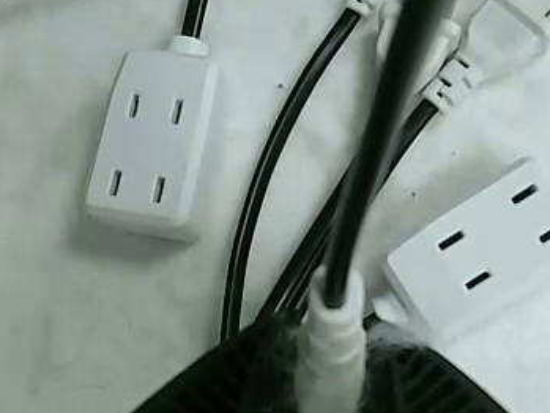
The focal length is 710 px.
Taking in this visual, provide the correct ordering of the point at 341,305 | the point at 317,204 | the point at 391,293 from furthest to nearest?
the point at 317,204 > the point at 391,293 > the point at 341,305

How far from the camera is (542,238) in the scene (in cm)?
17.0

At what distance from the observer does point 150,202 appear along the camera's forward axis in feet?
0.615

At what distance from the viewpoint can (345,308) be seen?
112 millimetres

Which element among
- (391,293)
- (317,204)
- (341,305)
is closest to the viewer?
(341,305)

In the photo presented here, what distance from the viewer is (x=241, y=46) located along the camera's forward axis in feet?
0.718

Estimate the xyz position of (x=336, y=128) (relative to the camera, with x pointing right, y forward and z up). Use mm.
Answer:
(18, 207, 23)

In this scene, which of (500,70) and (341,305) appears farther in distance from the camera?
(500,70)

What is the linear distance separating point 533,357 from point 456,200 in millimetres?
47

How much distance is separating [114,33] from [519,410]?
0.526 feet

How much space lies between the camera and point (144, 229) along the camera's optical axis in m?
0.192

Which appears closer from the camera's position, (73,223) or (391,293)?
(391,293)

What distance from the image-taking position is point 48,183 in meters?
0.216

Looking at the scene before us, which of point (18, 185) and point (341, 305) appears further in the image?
point (18, 185)

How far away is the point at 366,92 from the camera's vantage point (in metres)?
0.208

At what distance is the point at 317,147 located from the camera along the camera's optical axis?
0.677 feet

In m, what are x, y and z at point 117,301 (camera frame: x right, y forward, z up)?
(-0.043, 0.203, -0.027)

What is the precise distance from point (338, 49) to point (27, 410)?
0.436 ft

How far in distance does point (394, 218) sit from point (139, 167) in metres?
0.070

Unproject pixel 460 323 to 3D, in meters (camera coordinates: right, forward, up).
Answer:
(0.045, 0.168, -0.028)

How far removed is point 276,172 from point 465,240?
6.0 cm

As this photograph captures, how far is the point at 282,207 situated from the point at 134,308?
4.9 cm

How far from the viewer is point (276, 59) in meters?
0.216
